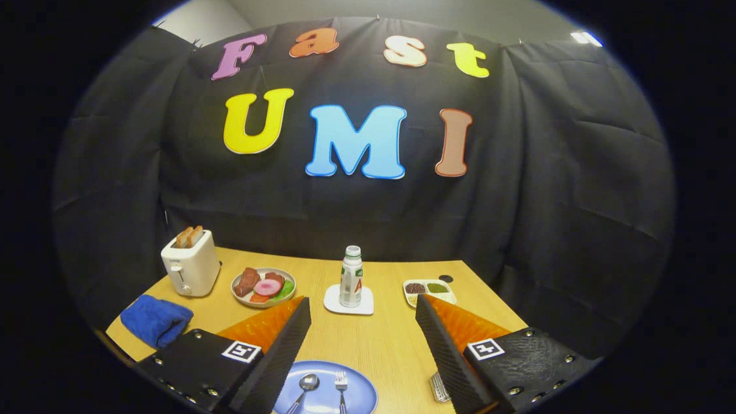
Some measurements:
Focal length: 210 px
The depth of the surface at (352,150) is 68 cm.
A straight line from the surface at (326,152) to the surface at (522,238) would be 86 cm long.
The surface at (327,371) sits 27 cm from the camera.
